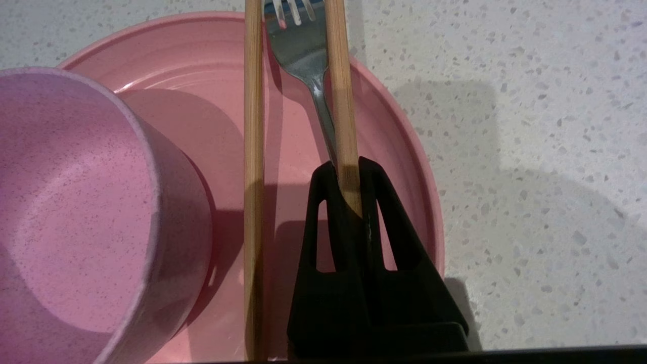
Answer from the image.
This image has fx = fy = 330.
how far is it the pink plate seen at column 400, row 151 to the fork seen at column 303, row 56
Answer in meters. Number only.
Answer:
0.058
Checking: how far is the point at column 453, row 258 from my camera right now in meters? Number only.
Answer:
0.141
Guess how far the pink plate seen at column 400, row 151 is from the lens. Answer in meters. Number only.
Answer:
0.143
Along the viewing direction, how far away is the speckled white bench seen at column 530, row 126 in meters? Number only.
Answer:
0.150
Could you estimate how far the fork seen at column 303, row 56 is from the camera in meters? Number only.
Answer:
0.140
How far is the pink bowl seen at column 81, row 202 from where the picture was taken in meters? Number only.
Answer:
0.154
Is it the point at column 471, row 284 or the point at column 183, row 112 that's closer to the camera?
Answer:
point at column 471, row 284
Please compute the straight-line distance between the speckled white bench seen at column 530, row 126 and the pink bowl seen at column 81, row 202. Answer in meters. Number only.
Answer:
0.212
